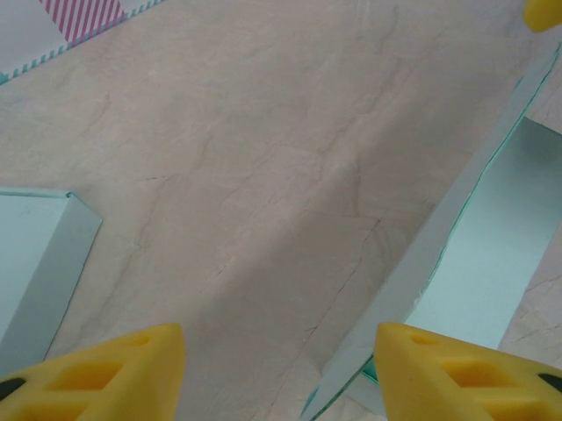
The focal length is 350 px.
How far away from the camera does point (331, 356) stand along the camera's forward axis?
22.3 centimetres

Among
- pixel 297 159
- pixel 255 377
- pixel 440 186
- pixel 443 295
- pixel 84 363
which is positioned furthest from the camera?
pixel 297 159

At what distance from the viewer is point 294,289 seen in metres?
0.248

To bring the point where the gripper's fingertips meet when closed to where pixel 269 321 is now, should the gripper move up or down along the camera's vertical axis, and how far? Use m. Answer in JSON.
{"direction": "down", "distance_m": 0.041}

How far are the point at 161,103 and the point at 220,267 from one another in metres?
0.202

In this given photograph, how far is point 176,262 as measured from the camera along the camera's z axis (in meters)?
0.267

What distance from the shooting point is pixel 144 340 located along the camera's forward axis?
0.261 feet

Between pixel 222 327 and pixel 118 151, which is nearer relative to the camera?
pixel 222 327

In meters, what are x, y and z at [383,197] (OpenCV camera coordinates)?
(0.087, -0.011, 0.279)

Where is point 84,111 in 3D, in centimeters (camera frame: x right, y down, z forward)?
(-20.6, -10.7, 36.7)

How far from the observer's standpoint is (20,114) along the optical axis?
376mm

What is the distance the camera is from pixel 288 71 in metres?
0.369

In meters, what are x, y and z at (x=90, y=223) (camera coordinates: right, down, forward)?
(-0.151, 0.009, 0.279)

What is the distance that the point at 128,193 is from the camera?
0.306 meters

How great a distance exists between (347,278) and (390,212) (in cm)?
6.5

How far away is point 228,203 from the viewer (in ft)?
0.951

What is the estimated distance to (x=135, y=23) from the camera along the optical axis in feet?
1.463

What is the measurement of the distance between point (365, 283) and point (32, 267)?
0.750ft

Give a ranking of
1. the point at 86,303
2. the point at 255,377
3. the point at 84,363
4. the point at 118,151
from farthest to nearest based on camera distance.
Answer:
the point at 118,151
the point at 86,303
the point at 255,377
the point at 84,363

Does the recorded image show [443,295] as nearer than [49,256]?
Yes

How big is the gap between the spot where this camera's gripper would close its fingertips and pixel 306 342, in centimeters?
14.7

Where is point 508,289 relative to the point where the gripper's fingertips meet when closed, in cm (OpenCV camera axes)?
(9.1, -0.4, 4.2)

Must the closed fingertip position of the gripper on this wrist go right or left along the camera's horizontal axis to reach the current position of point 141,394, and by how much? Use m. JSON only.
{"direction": "left", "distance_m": 0.027}

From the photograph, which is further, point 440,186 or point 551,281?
point 440,186

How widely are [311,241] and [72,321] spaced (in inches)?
7.33

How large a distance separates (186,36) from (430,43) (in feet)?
0.931

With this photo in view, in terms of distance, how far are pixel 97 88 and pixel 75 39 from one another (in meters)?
0.134
